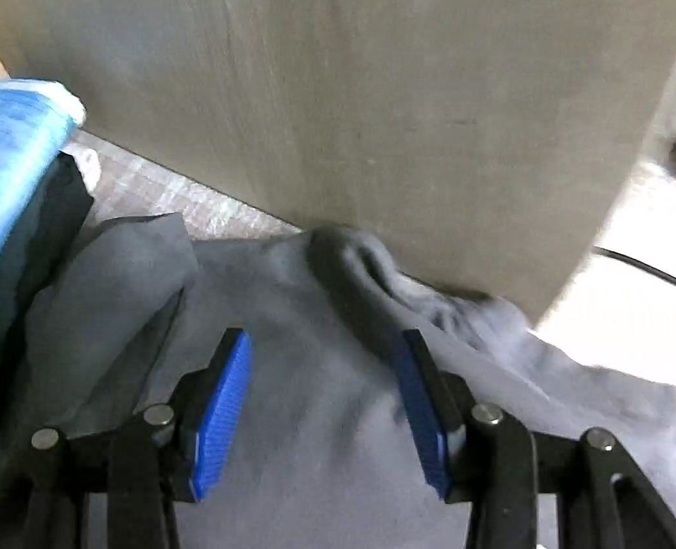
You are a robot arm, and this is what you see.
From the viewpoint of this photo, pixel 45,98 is 0.18 m away.
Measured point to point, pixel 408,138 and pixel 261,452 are 0.14 m apart.
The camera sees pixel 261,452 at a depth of 0.16 m.
